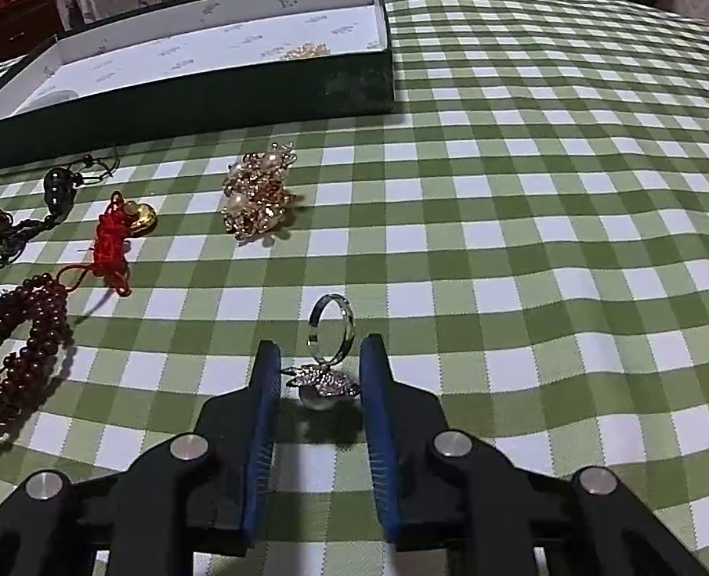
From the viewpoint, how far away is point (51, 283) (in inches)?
6.59

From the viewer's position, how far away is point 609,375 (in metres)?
0.127

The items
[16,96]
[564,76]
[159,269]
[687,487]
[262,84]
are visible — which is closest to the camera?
[687,487]

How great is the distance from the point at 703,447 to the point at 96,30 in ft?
1.746

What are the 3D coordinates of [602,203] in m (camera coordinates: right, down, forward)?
(0.103, -0.032, 0.178)

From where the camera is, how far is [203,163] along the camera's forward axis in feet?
0.734

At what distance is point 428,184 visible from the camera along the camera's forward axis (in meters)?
0.195

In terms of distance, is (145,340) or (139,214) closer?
(145,340)

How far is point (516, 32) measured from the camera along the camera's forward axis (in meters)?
0.311

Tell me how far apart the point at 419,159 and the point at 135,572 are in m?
0.193

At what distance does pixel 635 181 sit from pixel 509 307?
98mm

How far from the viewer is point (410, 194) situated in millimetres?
192

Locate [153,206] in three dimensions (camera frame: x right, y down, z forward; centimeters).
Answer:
(-9.2, -3.7, 20.5)

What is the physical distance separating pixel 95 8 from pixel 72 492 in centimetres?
179.7

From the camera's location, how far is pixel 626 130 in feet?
0.697

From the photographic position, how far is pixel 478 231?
0.174m

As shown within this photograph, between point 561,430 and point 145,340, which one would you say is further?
point 145,340
